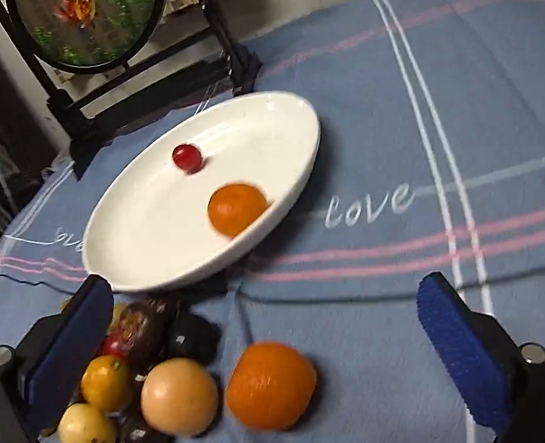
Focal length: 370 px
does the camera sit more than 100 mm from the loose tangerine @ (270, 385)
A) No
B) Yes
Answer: B
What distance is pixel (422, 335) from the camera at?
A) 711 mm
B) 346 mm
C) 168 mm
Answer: C
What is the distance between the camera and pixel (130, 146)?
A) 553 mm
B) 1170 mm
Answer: A
